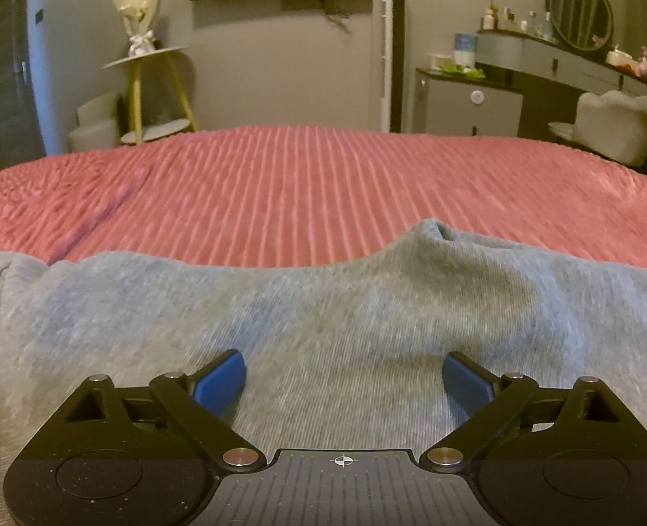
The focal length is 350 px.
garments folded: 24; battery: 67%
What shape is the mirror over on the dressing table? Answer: The mirror is oval or rounded, with a dark frame.
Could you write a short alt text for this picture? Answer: A gripper reaches toward grey fabric on a bed, with a side table and a dressing table in the background.
So how far away from us is the surface at x=559, y=326 in this picture? Answer: It's about 13.1 cm away.
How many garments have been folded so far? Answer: 24 garments
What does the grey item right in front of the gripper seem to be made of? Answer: It seems to be made of a soft knitted fabric.
What's the distance to the ribbed red-pink bed cover at x=323, y=189 from the camera position? Answer: Roughly 31.8 cm.
Quick one: depth of the surface at x=592, y=126? Answer: Maybe 97.0 cm.
